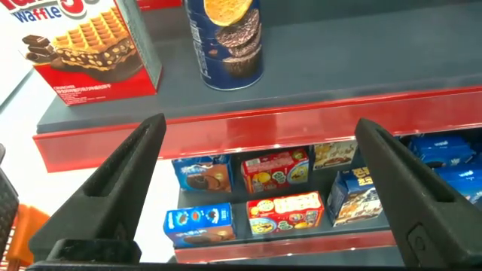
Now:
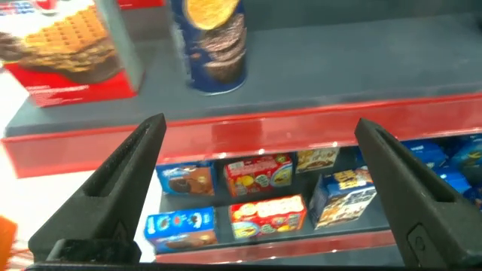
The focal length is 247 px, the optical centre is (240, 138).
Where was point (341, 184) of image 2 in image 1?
[360, 180]
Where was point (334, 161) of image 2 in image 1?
[352, 157]
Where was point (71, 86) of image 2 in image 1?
[95, 85]
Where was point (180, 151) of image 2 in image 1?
[197, 146]
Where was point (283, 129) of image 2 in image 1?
[299, 123]
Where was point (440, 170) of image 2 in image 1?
[467, 166]
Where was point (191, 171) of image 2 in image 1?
[209, 168]
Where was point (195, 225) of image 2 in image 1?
[213, 220]
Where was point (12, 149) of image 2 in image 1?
[41, 145]
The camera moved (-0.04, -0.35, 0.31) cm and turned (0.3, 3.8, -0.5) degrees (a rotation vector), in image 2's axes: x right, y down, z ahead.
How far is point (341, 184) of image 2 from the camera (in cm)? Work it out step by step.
In image 1: (360, 180)
Lens distortion: small
With the camera's turn undone = (360, 180) rotated by (-0.3, -3.8, 0.5) degrees = (340, 181)
Parallax in y = 181 - 184 = -3 px, too small to triangulate
Depth by eye ≈ 43.0 cm
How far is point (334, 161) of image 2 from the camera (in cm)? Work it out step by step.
In image 1: (352, 157)
Lens distortion: small
With the camera's turn undone = (352, 157) rotated by (-0.3, -3.8, 0.5) degrees = (333, 159)
Parallax in y = 159 - 161 = -2 px, too small to triangulate
Depth by eye ≈ 58.5 cm
